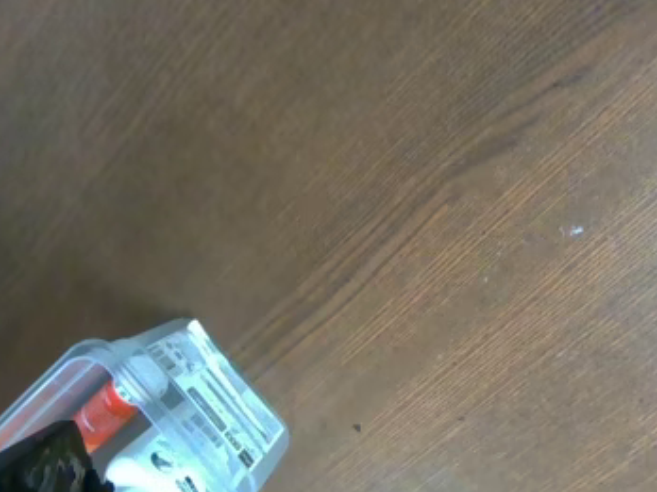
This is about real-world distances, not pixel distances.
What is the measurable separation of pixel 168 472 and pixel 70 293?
18.2 centimetres

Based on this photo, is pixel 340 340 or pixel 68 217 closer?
pixel 340 340

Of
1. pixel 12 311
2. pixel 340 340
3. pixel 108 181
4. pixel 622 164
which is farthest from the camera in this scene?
pixel 12 311

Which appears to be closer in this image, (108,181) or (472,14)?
(472,14)

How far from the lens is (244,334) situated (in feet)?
1.346

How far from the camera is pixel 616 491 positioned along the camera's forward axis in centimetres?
35.1

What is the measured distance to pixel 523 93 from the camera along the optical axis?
33.0 centimetres

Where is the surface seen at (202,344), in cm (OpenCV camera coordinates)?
(-7.8, 6.2, 39.7)

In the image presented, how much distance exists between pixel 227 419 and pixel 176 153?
17.0 cm

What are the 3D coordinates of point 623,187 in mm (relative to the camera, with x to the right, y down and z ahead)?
(162, -32, 322)

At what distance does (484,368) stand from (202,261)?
0.631 feet

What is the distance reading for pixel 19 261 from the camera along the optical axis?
45.7 cm

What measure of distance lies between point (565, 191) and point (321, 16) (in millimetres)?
174

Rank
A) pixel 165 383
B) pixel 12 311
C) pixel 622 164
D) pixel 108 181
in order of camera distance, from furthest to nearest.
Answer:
1. pixel 12 311
2. pixel 108 181
3. pixel 165 383
4. pixel 622 164

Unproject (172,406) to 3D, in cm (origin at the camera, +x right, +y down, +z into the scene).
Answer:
(-8.2, 8.5, 33.7)

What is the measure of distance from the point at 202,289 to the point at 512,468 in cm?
22.7

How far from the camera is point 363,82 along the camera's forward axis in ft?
1.172

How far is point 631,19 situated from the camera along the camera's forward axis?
0.306 m

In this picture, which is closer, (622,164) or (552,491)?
(622,164)

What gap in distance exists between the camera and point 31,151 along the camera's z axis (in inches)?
17.23

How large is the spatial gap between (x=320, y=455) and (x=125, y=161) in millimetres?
233

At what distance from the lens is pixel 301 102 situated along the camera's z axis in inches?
14.61

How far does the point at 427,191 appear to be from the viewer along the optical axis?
356 mm
